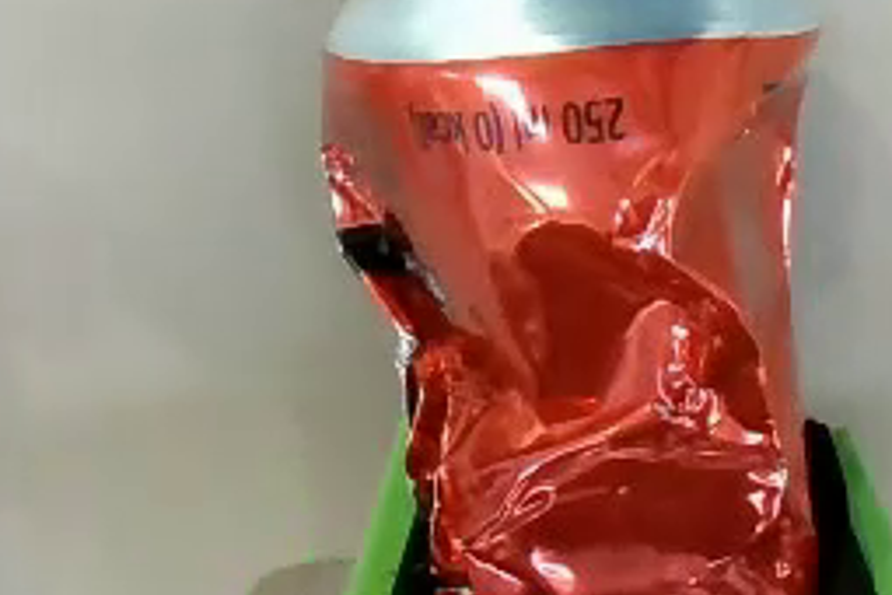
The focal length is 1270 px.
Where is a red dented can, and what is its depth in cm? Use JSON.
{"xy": [557, 155], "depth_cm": 11.0}
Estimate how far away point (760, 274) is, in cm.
11.9
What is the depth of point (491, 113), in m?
0.110
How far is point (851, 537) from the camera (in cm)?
12.2
